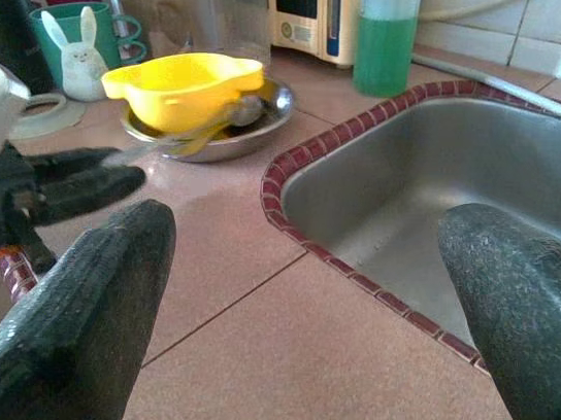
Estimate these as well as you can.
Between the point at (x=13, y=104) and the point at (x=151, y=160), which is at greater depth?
the point at (x=151, y=160)
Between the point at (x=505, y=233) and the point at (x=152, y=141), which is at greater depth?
the point at (x=152, y=141)
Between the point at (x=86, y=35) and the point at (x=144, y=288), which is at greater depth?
the point at (x=86, y=35)
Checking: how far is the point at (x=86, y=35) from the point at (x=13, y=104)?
about 281 mm
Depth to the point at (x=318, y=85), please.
about 471 mm
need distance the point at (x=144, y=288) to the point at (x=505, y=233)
about 70 mm
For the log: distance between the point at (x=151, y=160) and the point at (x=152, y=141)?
about 43 mm
